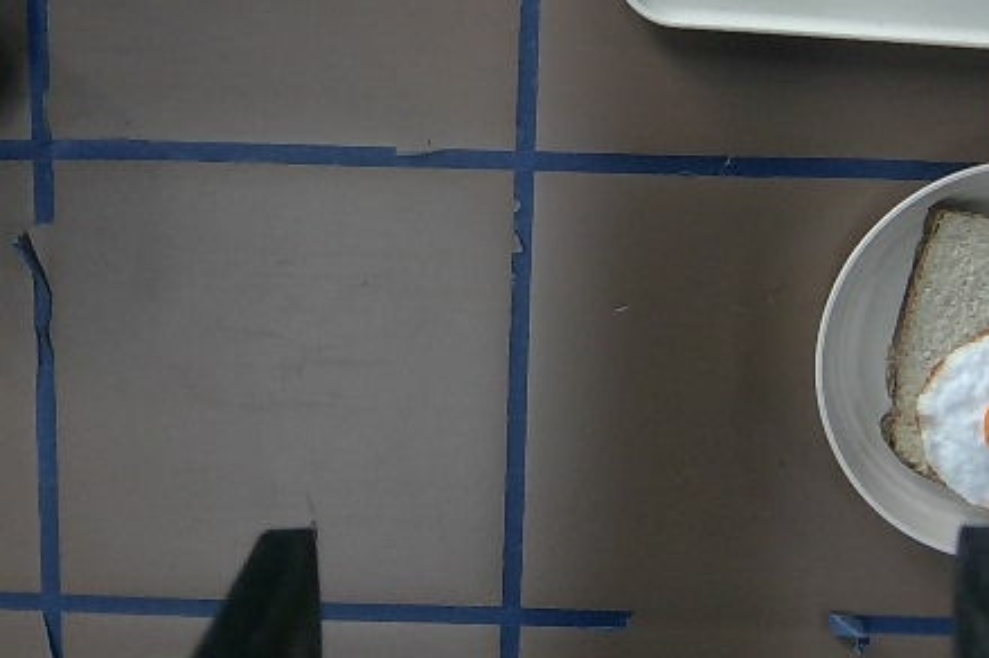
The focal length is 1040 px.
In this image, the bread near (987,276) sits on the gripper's right.
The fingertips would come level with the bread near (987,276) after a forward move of thirty-four centimetres.
